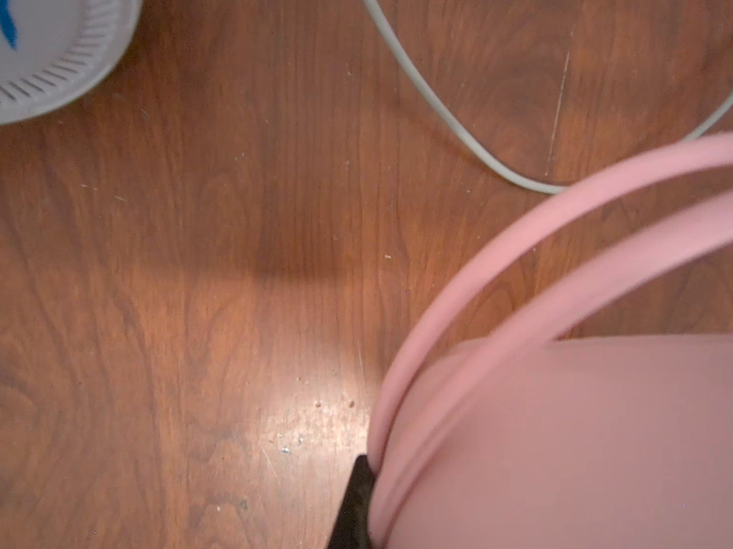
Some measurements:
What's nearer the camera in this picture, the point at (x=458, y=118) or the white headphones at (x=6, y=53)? The white headphones at (x=6, y=53)
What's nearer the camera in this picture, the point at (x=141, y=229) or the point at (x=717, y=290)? The point at (x=141, y=229)
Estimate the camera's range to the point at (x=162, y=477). 15.5 centimeters
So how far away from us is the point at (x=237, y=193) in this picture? 14.0 centimeters
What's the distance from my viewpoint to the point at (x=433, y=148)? 14.8 centimeters
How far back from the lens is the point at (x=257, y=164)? 13.9 centimeters
